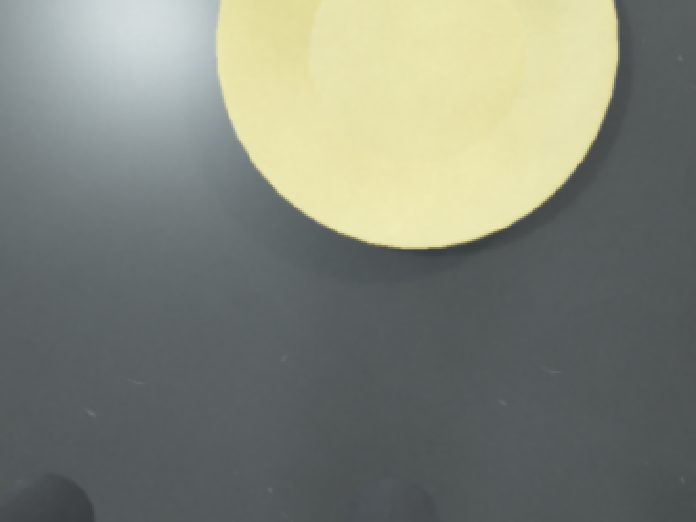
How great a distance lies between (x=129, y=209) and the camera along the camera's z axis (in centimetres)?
40.7

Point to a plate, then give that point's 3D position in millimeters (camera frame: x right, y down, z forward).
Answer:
(417, 43), at (34, -106, 377)

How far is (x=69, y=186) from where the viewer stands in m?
0.410

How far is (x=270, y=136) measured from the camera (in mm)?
377

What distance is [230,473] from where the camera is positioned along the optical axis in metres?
0.418

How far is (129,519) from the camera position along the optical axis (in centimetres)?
42.7

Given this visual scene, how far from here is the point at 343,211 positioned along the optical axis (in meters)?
0.376
